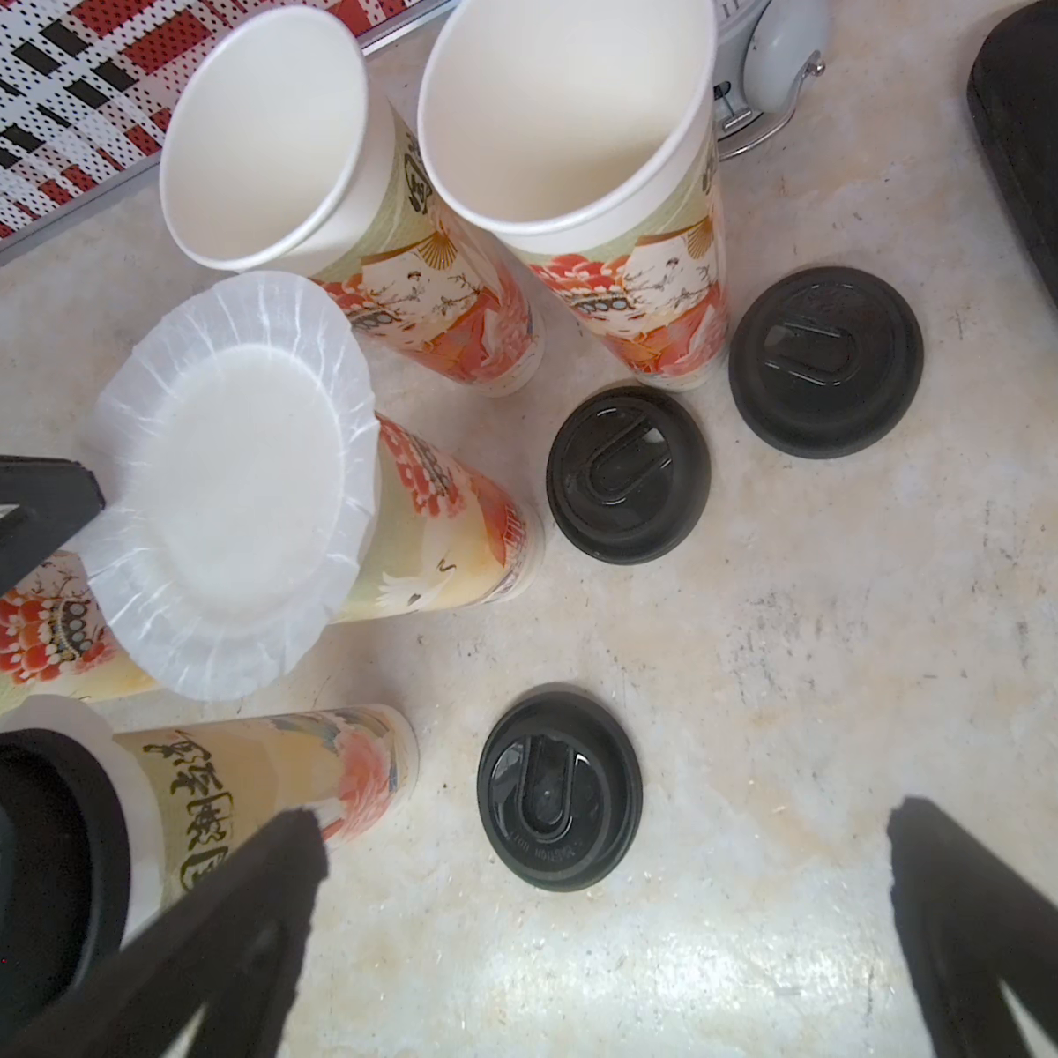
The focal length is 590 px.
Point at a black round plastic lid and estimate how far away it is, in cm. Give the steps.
Location: (630, 457)
Endpoints: (589, 553), (668, 396)
Size in the image = √((668 - 589)² + (553 - 396)²) = 176 px
Physical size ≈ 8.7 cm
Distance = focal length × physical size / size in the image = 590 × 8.7 / 176 = 29.2 cm
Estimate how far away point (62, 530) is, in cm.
17.9
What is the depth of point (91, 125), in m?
0.499
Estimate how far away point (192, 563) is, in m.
0.188
